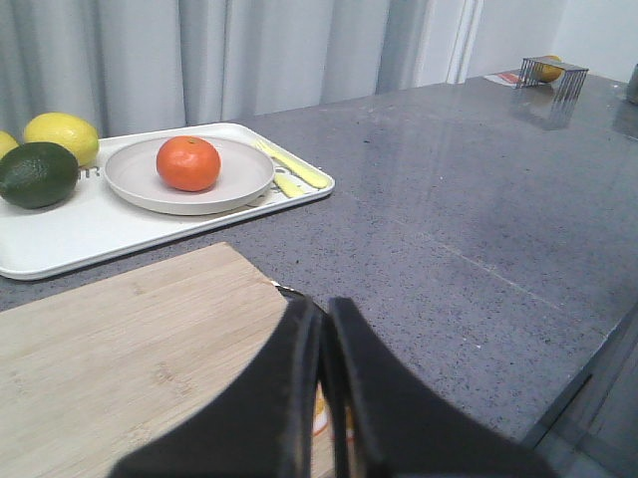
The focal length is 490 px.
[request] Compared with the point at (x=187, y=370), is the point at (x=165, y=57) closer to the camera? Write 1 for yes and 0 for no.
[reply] 0
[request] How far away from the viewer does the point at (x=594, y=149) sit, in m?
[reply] about 0.881 m
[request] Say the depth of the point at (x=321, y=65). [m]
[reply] about 0.944 m
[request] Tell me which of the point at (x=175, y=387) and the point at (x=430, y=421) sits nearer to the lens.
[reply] the point at (x=430, y=421)
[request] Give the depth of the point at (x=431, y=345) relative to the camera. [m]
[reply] about 0.399 m
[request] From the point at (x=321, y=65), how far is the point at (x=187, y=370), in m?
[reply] about 0.735 m
